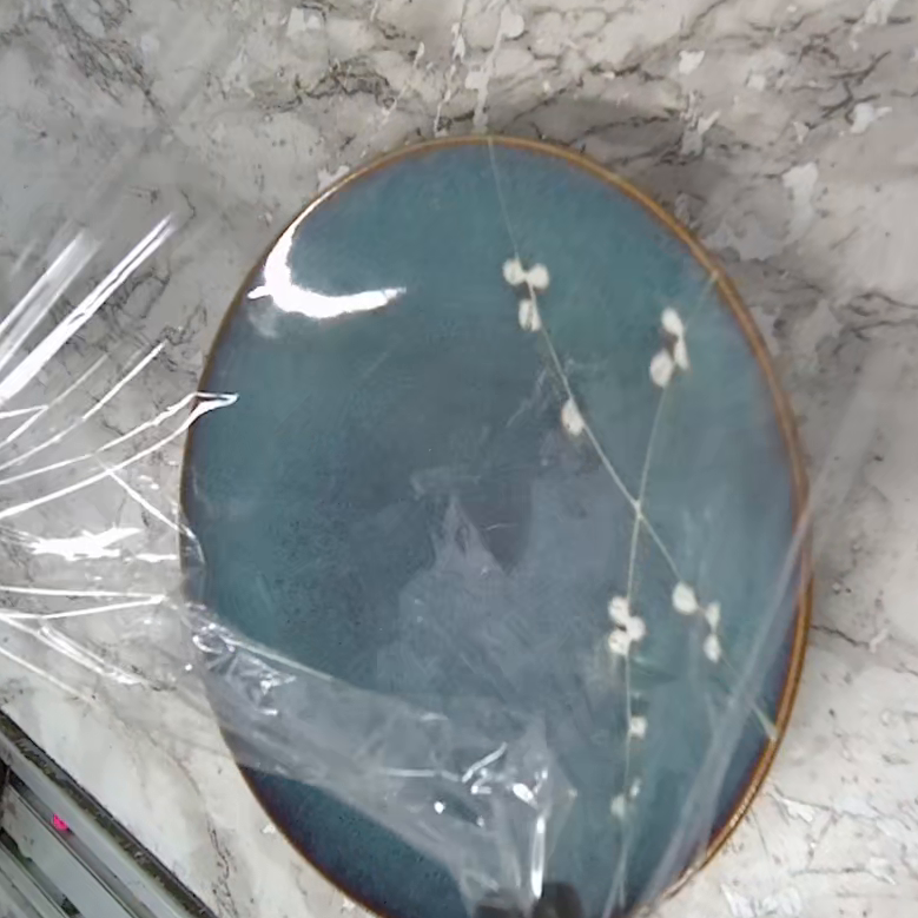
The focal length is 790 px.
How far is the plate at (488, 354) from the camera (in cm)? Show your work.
True size ≈ 19.9 cm
Edge pixels: (255, 268), (792, 696)
Size in pixels = √((792 - 255)² + (696 - 268)²) = 687 px
Distance from the camera = focal length · true size / size in pixels = 790 · 19.9 / 687 = 22.9 cm
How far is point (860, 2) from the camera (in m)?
0.196
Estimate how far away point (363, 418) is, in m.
0.252
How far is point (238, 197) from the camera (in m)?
0.310
